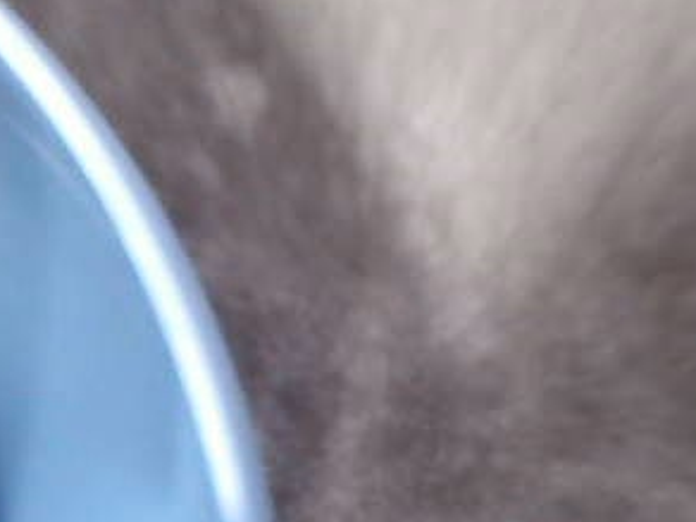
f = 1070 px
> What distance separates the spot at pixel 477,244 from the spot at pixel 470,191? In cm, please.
Straight line: 0.6 centimeters.
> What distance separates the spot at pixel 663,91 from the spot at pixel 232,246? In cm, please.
Straight line: 5.1 centimeters.
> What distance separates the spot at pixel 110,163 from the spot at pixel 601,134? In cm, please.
Straight line: 5.6 centimeters.
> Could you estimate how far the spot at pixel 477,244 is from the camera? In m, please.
Maybe 0.119 meters.
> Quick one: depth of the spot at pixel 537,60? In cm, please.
11.4 centimeters from the camera.
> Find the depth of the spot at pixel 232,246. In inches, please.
5.2 inches, roughly.
